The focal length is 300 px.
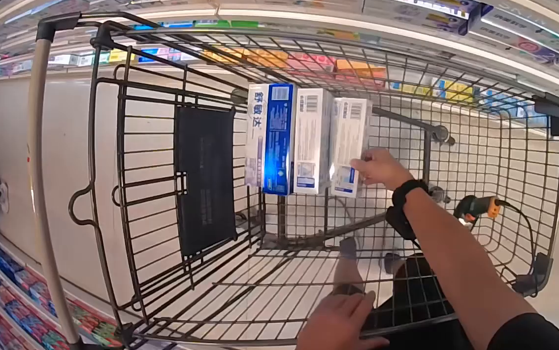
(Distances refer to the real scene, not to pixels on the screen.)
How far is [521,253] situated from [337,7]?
628 mm

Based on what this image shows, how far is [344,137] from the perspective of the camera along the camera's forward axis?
1.927ft

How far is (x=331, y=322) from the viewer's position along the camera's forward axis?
37.4cm

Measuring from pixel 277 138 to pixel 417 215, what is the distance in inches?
12.78

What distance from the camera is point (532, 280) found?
36.9 cm

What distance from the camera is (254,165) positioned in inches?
26.07

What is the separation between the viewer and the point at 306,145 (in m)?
0.620

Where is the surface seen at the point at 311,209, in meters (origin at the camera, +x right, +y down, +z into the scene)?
(0.080, 0.085, 0.754)

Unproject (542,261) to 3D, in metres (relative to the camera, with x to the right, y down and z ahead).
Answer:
(0.465, 0.163, 0.379)

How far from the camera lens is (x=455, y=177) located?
1092mm

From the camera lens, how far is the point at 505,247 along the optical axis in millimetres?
524

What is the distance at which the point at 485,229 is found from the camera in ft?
2.039

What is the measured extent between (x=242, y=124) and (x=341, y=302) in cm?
42.0

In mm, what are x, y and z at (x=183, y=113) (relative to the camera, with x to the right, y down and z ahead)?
(-169, -104, 498)

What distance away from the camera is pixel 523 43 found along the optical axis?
38.8 cm
